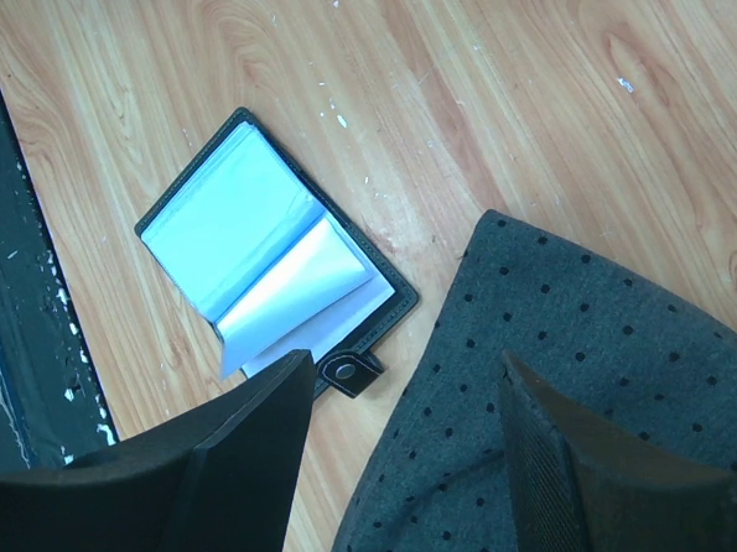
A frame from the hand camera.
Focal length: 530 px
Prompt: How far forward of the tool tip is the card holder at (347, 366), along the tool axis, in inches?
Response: 2.2

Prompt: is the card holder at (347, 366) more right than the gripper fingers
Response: No.

